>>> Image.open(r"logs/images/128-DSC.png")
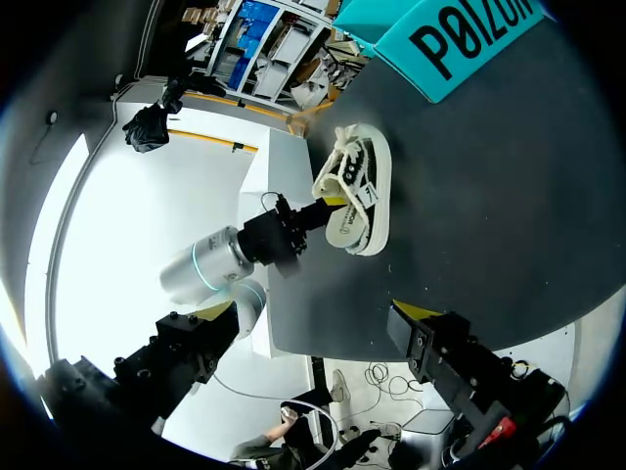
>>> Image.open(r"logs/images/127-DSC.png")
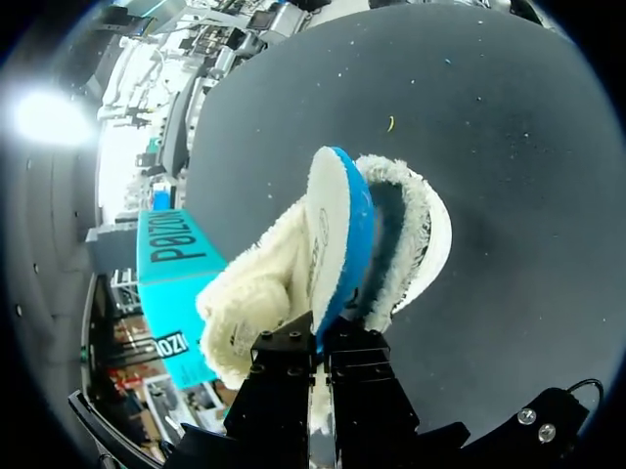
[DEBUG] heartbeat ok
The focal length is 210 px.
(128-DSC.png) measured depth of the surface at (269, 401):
51.9 inches.
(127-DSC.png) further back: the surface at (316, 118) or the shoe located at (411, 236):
The surface at (316, 118).
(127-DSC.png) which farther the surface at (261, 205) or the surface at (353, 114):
The surface at (261, 205).
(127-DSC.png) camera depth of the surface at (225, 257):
12.7 inches.
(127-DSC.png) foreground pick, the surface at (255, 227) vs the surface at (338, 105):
The surface at (338, 105).
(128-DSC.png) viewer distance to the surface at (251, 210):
33.2 inches.
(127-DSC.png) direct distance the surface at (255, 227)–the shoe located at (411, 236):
8.0 inches.
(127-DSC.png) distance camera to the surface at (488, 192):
3.4 inches.
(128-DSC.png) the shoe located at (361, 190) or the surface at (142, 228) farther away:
The surface at (142, 228).
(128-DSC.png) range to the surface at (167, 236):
53.0 inches.
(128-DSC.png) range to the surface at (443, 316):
2.9 inches.
